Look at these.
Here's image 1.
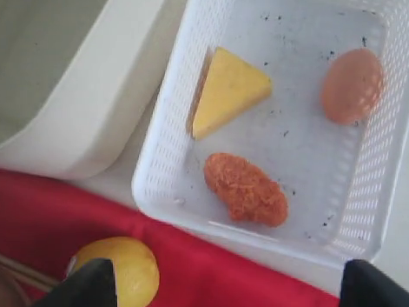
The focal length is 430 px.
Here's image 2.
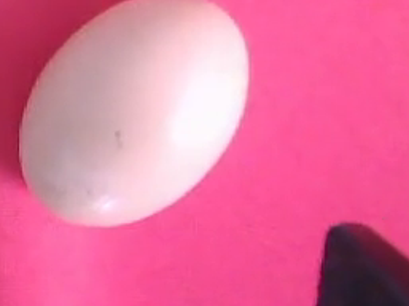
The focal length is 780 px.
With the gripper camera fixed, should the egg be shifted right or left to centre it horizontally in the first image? left
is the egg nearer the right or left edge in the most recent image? left
